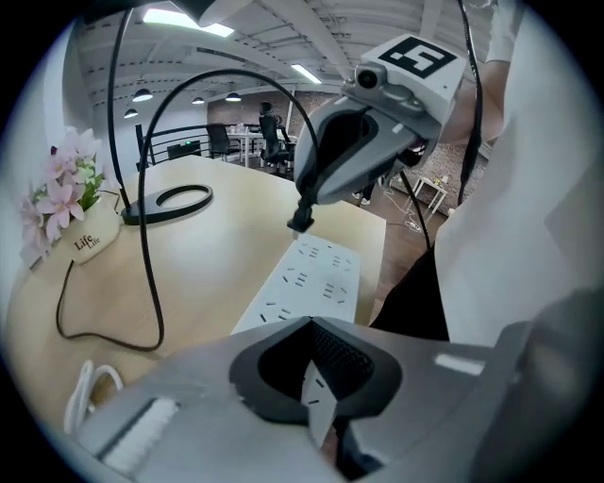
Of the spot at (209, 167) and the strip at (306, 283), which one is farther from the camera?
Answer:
spot at (209, 167)
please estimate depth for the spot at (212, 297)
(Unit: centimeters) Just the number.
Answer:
13
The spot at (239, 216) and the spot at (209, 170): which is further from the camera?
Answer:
spot at (209, 170)
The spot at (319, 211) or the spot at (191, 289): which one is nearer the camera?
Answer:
spot at (191, 289)
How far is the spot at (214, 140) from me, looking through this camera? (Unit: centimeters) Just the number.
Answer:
202
